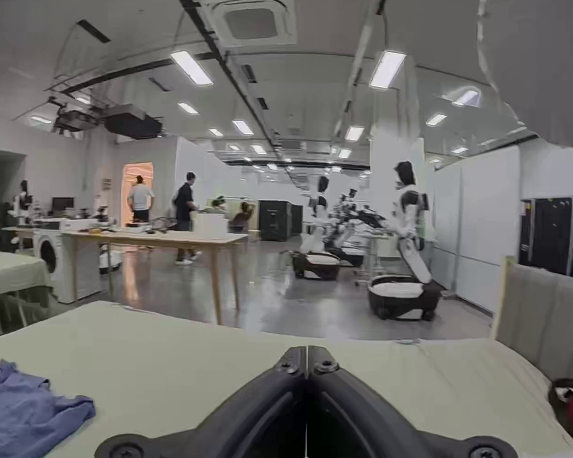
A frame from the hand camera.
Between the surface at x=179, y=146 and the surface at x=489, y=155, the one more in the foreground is the surface at x=489, y=155.
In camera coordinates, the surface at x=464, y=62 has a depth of 15 ft.
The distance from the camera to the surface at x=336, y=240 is 17 ft.
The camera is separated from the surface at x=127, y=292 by 9 ft.
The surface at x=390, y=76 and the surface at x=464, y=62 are 10 ft apart.
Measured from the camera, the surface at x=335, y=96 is 24 ft away.
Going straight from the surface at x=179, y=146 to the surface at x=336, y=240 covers 16 ft.
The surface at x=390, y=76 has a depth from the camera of 12 ft.
